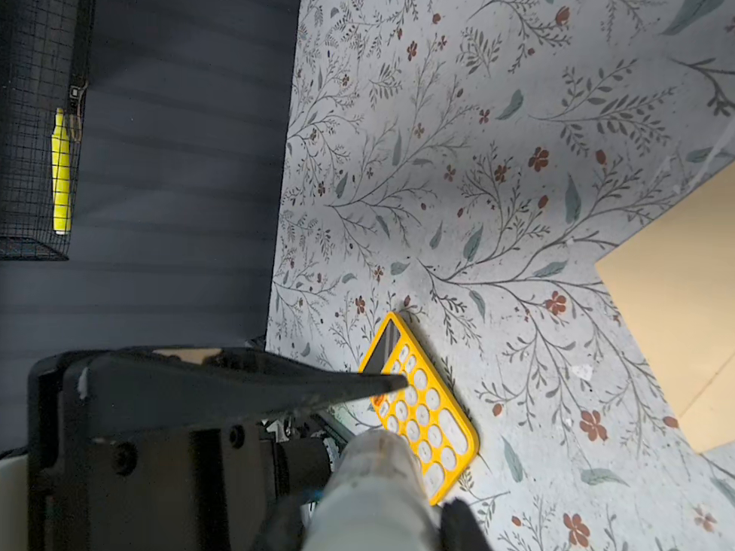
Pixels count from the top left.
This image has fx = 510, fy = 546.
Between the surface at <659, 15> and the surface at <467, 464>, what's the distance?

Approximately 0.317 m

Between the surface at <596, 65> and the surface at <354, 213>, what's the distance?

Approximately 0.301 m

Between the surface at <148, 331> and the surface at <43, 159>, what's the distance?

Approximately 0.261 m

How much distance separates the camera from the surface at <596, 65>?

Approximately 0.318 m

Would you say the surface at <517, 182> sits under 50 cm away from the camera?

Yes

